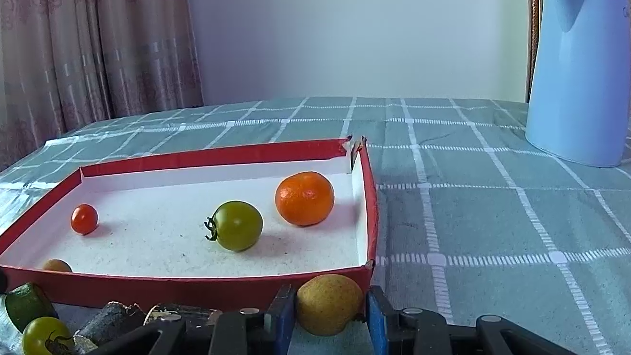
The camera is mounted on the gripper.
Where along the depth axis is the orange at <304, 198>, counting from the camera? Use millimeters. 258 millimeters
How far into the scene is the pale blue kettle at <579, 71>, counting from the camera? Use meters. 0.323 meters
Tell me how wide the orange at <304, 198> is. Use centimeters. 4.5 centimeters
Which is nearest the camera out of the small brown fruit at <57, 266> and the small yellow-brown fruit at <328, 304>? The small yellow-brown fruit
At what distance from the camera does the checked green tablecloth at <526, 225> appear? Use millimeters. 252 millimeters
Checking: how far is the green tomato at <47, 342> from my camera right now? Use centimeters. 13.8 centimeters
